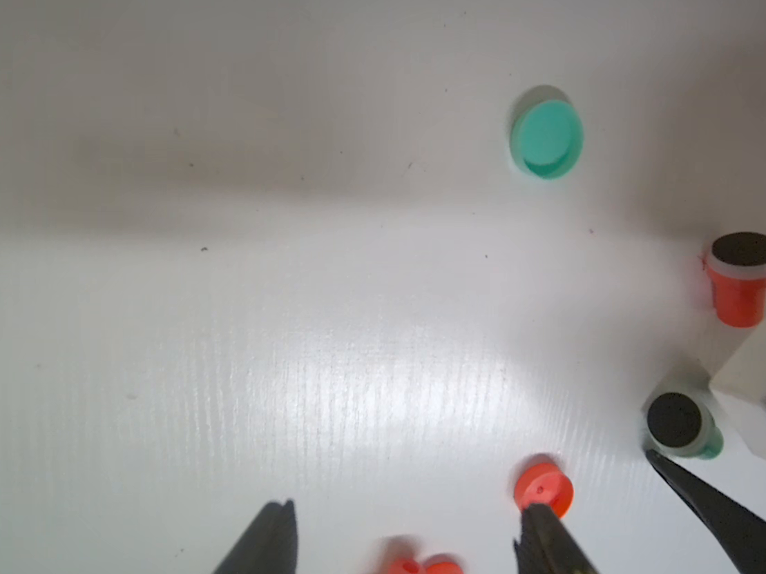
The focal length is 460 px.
How far must the end effector move forward until its tips are level with the green cap at (546, 130)? Answer in mm. Answer in JSON.
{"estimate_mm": 112}
Suppose you drive the end effector forward by 100 mm. Would you still come up short of the orange cap at (541, 486)? Answer in JSON.
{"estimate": false}
can u tell if the orange cap at (541, 486) is left or right of gripper
Answer in JSON.
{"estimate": "right"}
From what the wrist cam shows, up or down to be dead-on the green cap at (546, 130)? Answer in JSON.
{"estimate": "up"}
